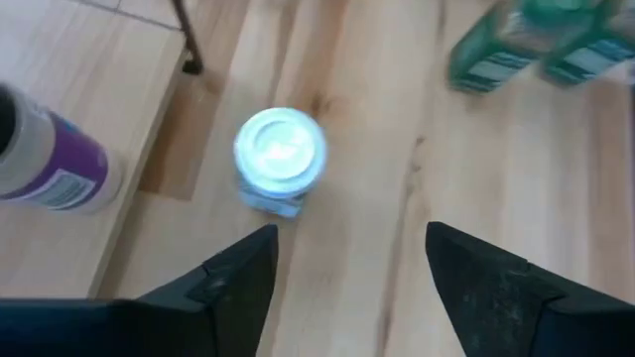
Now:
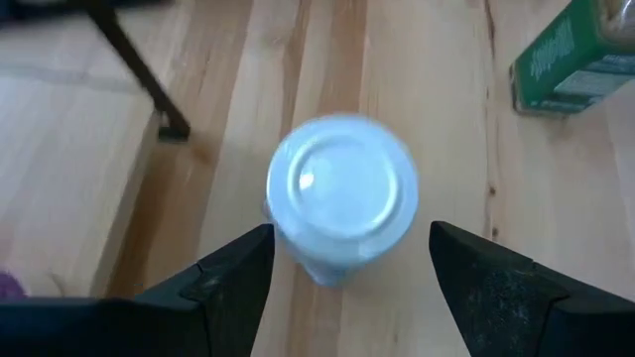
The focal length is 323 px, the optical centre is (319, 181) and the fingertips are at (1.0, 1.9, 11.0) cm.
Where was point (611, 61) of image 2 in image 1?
[503, 56]
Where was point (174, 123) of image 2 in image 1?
[194, 60]
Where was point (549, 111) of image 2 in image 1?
[467, 89]
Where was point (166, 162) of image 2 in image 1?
[185, 89]
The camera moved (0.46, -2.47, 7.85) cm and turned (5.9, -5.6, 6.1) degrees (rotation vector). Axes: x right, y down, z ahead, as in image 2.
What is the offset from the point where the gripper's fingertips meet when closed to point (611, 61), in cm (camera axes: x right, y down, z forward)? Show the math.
Same point in image 1: (503, 56)
Lens distortion: small
With the camera's turn undone = (503, 56) rotated by (-5.9, 5.6, -6.1) degrees = (526, 66)
Parallax in x = 526 − 611 = -85 px
Pixels from centre = 526 − 319 = 207 px
Depth = (focal length × move right − pixels from centre × move ahead) ÷ parallax = (323 × 0.46 − 207 × 7.85) ÷ (-85) = (148.58 − 1624.95) ÷ (-85) = -1476.37 ÷ (-85) = 17.4 cm
Right of the camera ≈ 16.0 cm
Down from the camera ≈ -6.5 cm
Offset = (right, down, depth) − fingertips = (16.0, -6.5, 17.4) − (1.0, 1.9, 11.0) = (15.0, -8.4, 6.4) cm
Is that point where the fingertips would close? no
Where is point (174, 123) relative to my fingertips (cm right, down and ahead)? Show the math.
Same point in image 1: (194, 60)
Lens distortion: small
With the camera's turn undone = (194, 60) rotated by (-5.9, 5.6, -6.1) degrees = (223, 111)
Parallax in x = 223 − 174 = 49 px
Pixels from centre = 223 − 319 = -96 px
Depth = (focal length × move right − pixels from centre × move ahead) ÷ parallax = (323 × 0.46 − (-96) × 7.85) ÷ 49 = (148.58 − (-753.6)) ÷ 49 = 902.18 ÷ 49 = 18.4 cm
Right of the camera = (x − centre x) × depth ÷ focal length = (174 − 319) × 18.4 ÷ 323 = -8.3 cm
Down from the camera = (y − centre y) × depth ÷ focal length = (123 − 181) × 18.4 ÷ 323 = -3.3 cm
Offset = (right, down, depth) − fingertips = (-8.3, -3.3, 18.4) − (1.0, 1.9, 11.0) = (-9.3, -5.2, 7.4) cm
Is that point where the fingertips would close? no
